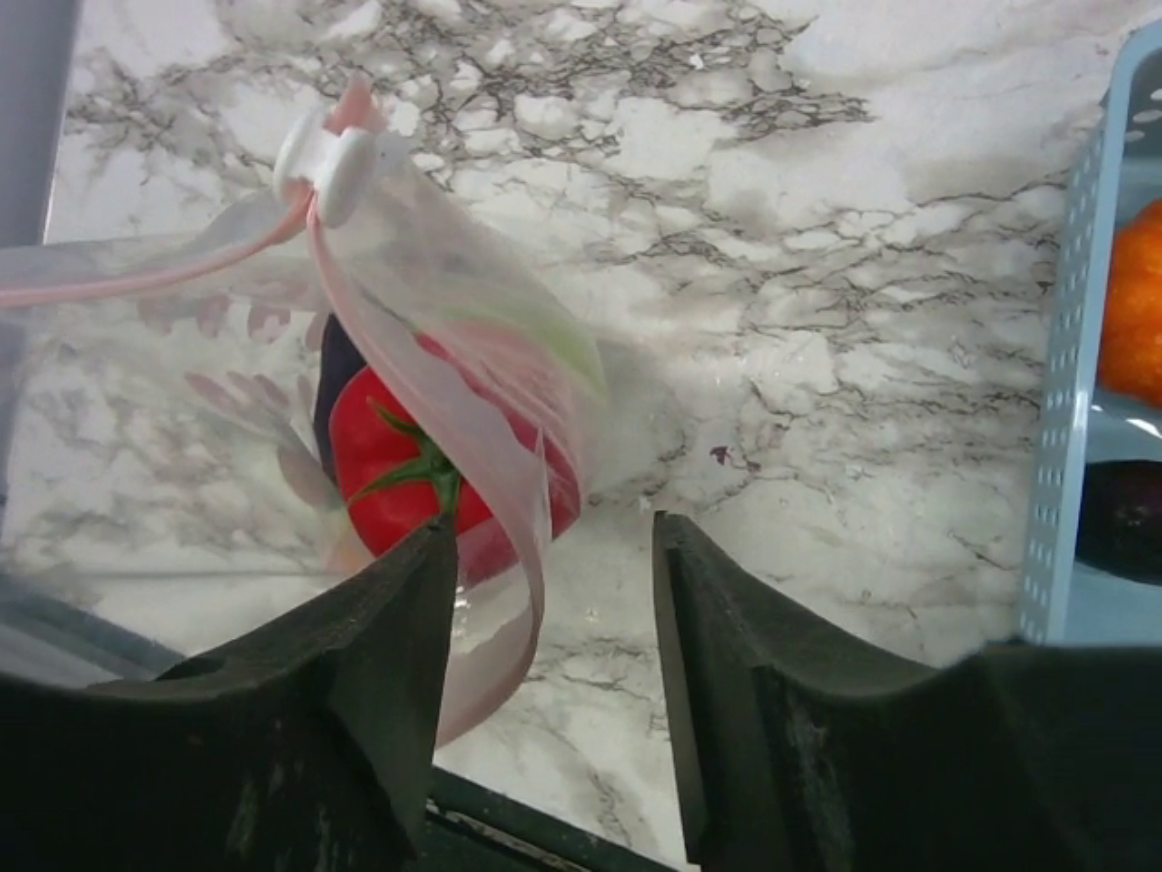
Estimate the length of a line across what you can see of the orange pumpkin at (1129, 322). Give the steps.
Physical span ≈ 6.2 cm
Opposite edges: (1129, 224), (1129, 395)
Span in the image = 395 - 224 = 171 px
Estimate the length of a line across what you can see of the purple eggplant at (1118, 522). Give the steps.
Physical span ≈ 4.3 cm
Opposite edges: (1118, 460), (1118, 574)
Span in the image = 574 - 460 = 114 px
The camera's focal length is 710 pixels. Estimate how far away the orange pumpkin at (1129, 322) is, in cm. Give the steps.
Depth = focal length * physical span / span in the image = 710 * 6.2 / 171 = 25.7 cm
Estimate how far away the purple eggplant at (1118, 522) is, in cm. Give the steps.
Depth = focal length * physical span / span in the image = 710 * 4.3 / 114 = 26.8 cm
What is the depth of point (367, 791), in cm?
9.0
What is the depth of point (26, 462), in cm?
52.3
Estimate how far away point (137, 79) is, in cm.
48.7
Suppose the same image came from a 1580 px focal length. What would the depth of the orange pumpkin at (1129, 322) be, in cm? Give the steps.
Depth = focal length * physical span / span in the image = 1580 * 6.2 / 171 = 57.3 cm
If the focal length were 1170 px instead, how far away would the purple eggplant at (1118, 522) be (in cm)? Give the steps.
Depth = focal length * physical span / span in the image = 1170 * 4.3 / 114 = 44.1 cm
